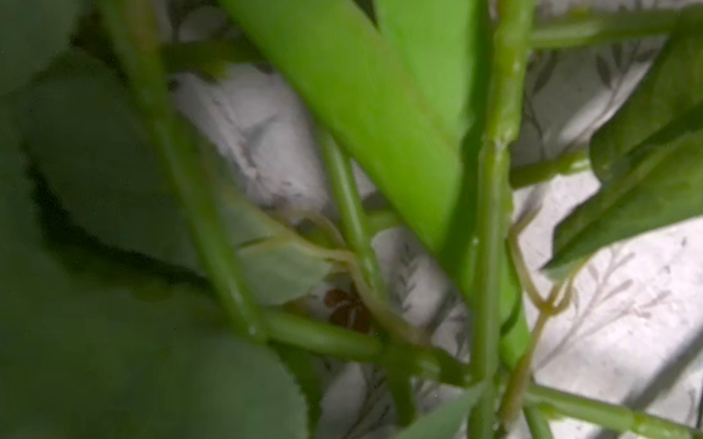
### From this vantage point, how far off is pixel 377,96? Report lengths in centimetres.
7.8

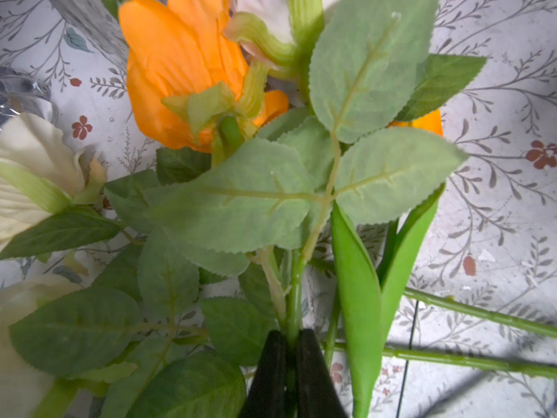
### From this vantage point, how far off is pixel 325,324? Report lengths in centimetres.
13.7

